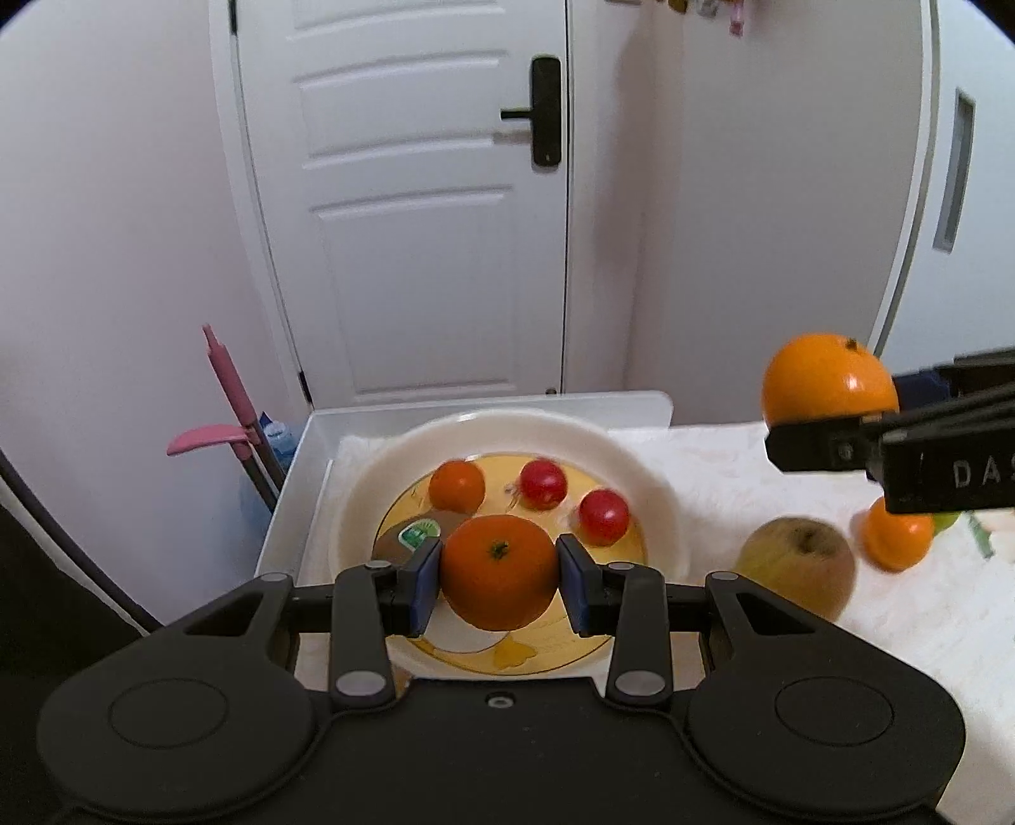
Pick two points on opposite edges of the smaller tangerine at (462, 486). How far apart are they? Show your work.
Physical size ~ 3.5 cm
Edge pixels: (429, 481), (485, 491)
Size in pixels = sqrt((485 - 429)**2 + (491 - 481)**2) = 57 px
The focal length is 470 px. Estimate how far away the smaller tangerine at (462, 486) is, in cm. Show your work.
Distance from the camera = focal length * physical size / size in pixels = 470 * 3.5 / 57 = 28.9 cm
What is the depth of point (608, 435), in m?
0.31
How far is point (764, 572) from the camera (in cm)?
20.4
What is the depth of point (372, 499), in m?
0.29
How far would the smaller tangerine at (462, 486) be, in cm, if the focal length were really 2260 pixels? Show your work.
Distance from the camera = focal length * physical size / size in pixels = 2260 * 3.5 / 57 = 138.8 cm
